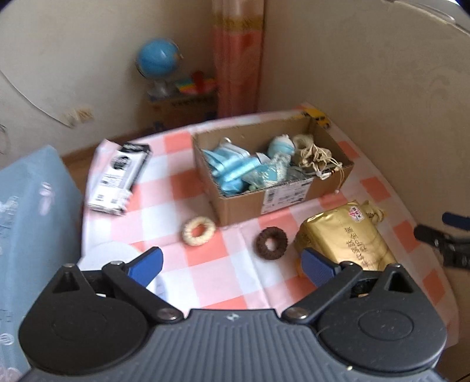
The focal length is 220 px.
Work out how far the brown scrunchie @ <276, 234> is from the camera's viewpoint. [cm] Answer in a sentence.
In camera coordinates, the brown scrunchie @ <276, 234> has a depth of 29.0 centimetres.
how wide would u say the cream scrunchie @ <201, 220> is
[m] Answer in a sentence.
A gripper closing on the cream scrunchie @ <201, 220> needs an opening of about 0.048 metres.
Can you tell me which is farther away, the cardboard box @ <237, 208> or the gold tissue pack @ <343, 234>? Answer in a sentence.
Given the cardboard box @ <237, 208> and the gold tissue pack @ <343, 234>, the farther one from the lens is the cardboard box.
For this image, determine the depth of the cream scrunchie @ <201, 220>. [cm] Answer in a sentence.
The estimated depth of the cream scrunchie @ <201, 220> from the camera is 30.0 centimetres.
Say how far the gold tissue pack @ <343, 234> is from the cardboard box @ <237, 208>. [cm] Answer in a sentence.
The Euclidean distance from the gold tissue pack @ <343, 234> to the cardboard box @ <237, 208> measures 13.5 centimetres.
